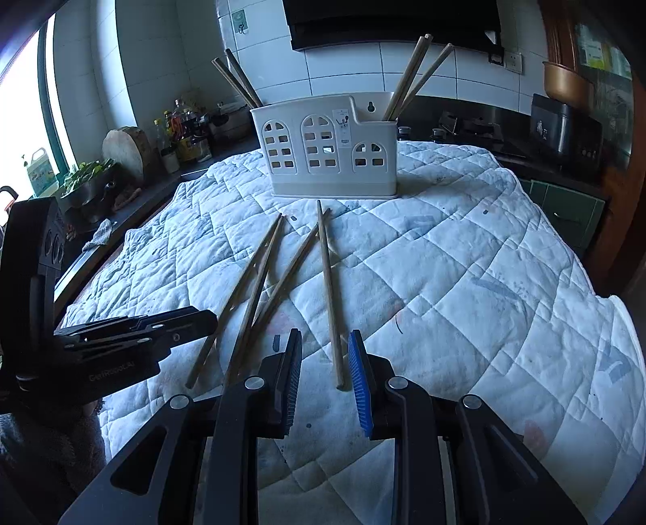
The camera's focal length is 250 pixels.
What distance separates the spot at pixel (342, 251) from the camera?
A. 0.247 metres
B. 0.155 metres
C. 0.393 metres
A.
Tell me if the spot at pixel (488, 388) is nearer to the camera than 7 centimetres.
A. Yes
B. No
B.
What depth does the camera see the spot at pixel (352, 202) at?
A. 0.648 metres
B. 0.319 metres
B.
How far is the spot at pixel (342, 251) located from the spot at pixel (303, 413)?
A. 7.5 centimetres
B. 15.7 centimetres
B.
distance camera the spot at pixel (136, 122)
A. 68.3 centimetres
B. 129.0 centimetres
A.
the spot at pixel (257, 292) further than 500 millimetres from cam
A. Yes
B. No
B.
